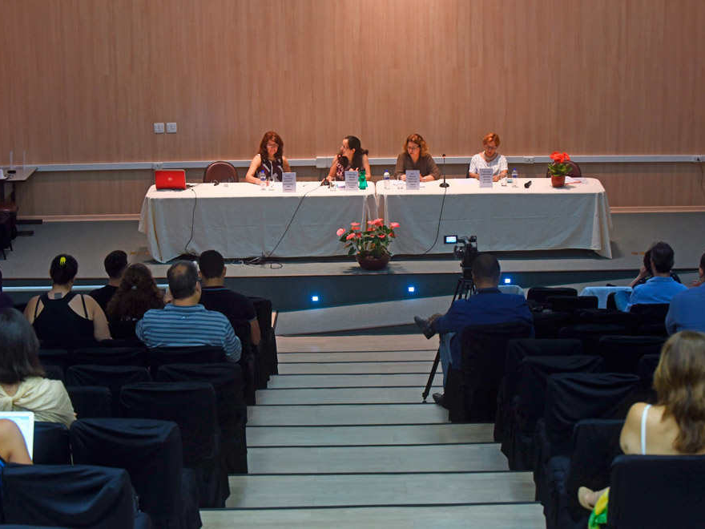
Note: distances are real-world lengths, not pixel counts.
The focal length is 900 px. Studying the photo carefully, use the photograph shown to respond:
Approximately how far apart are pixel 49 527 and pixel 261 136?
26.6 ft

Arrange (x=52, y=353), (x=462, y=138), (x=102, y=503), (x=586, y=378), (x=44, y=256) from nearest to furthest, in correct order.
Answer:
(x=102, y=503), (x=586, y=378), (x=52, y=353), (x=44, y=256), (x=462, y=138)

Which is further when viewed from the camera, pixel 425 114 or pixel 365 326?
pixel 425 114

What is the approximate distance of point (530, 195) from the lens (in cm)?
802

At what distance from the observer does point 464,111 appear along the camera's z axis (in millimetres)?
9877

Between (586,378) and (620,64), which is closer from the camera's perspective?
(586,378)

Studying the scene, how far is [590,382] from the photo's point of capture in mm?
3214

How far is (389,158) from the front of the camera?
9930mm

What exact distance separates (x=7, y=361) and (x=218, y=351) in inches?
40.8

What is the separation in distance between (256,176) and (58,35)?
2650 millimetres

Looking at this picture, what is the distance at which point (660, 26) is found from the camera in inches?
382

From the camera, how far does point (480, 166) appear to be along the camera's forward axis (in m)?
9.15

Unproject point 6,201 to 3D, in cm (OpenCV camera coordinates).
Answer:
(-366, -66, 954)

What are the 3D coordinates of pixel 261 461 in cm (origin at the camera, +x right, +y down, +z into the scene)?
(-40, 87, 400)

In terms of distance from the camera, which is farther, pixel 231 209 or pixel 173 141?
pixel 173 141

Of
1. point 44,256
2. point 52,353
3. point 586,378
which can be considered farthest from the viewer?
point 44,256

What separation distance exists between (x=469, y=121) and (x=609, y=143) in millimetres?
1566

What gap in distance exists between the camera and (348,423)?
4.43 metres

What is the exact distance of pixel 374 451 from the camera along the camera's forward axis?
4004mm

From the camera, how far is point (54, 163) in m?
10.0

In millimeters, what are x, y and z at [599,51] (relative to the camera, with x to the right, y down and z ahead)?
(2664, -2293, 9747)

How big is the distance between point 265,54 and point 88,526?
25.9 ft

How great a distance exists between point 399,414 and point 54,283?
6.10ft
